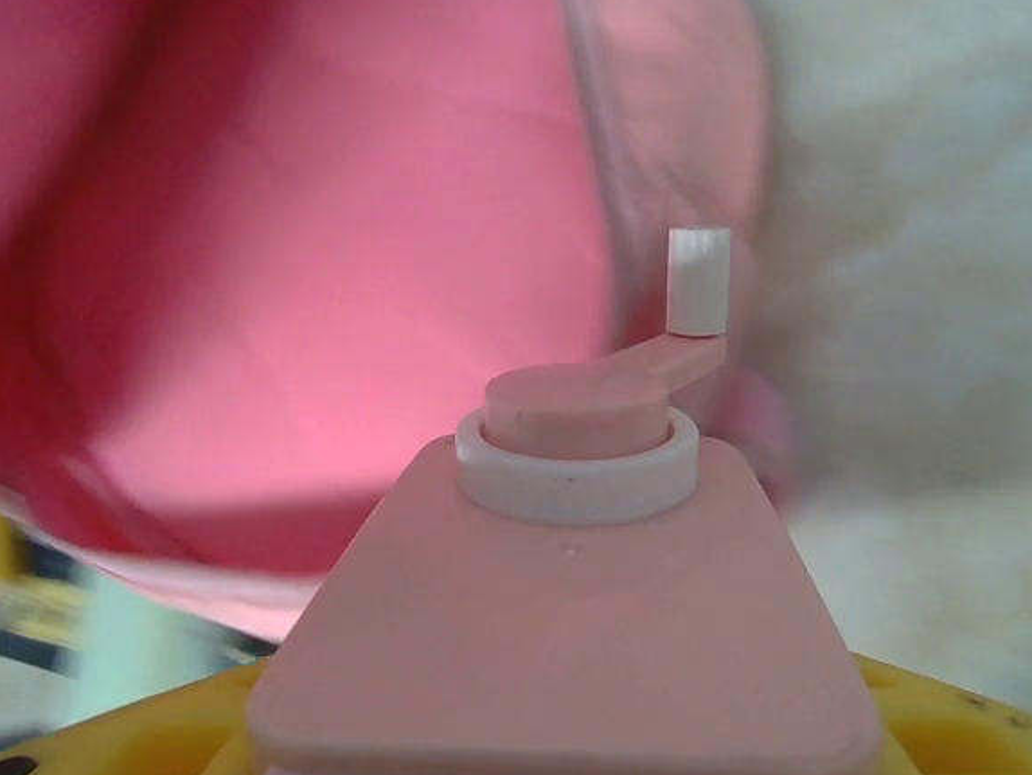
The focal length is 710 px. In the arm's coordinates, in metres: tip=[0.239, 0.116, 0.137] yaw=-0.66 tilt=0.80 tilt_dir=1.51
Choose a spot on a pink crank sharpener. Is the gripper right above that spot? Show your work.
Pink crank sharpener: at (567, 605)
Spot straight below the gripper: (786, 605)
Gap right in the picture ~ 0.014 m (measured parallel to the ground, though from here the point appears left of the landing spot)
Gap up in the picture ~ 0.012 m
Picture right, in the arm's axes = (cos(yaw), sin(yaw)) = (cos(-0.66), sin(-0.66)) = (0.790, -0.613)
Picture up, in the arm's axes = (-sin(yaw), cos(yaw)) = (0.613, 0.790)
Move = gap right * picture right + gap up * picture up = 0.014 * (0.790, -0.613) + 0.012 * (0.613, 0.790) = (0.018, 0.001) m
Goal = tip + move = (0.239, 0.116) + (0.018, 0.001) = (0.257, 0.117) m
Length of the move = sqrt(0.018**2 + 0.001**2) = 0.018 m
Lined up (within 0.02 m)? 0.018 < 0.02, so yes
